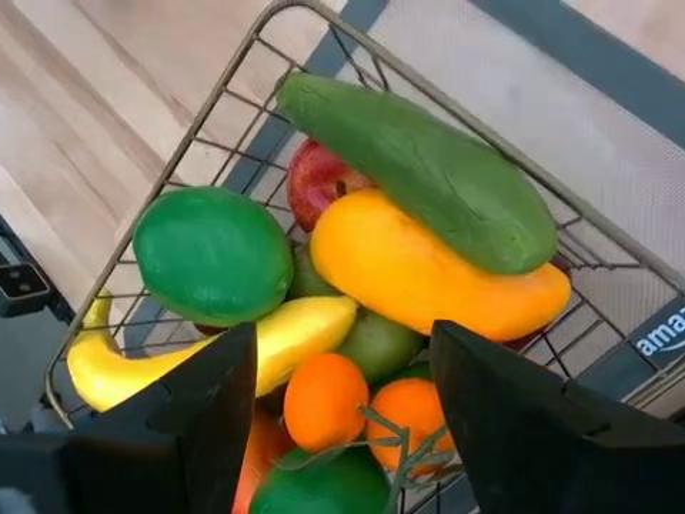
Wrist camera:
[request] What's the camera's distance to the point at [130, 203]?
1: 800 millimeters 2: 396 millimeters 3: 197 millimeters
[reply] 2: 396 millimeters
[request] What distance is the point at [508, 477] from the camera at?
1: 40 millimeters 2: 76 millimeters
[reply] 2: 76 millimeters
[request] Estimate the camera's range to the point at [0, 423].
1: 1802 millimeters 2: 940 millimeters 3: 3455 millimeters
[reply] 1: 1802 millimeters
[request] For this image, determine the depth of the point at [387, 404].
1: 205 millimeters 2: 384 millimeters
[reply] 1: 205 millimeters
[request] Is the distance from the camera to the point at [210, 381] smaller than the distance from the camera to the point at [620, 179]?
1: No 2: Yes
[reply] 2: Yes
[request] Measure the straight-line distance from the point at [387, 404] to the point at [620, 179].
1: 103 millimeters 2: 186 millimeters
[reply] 2: 186 millimeters
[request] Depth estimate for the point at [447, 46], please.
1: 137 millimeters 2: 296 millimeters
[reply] 2: 296 millimeters
